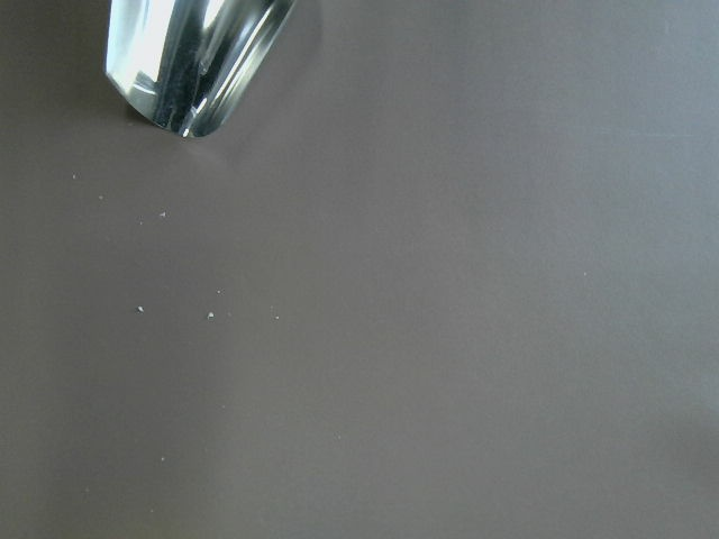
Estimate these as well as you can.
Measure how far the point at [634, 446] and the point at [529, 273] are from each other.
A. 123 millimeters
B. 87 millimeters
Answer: A.
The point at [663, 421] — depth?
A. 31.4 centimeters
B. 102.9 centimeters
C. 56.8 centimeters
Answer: A.
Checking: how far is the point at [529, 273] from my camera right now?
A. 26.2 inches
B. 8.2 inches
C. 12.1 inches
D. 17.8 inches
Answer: C.
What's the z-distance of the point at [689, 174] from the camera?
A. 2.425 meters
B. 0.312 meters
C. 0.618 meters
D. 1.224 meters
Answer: B.
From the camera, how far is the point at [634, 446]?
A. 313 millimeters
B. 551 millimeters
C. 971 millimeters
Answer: A.
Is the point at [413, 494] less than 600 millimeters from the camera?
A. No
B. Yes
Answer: B.
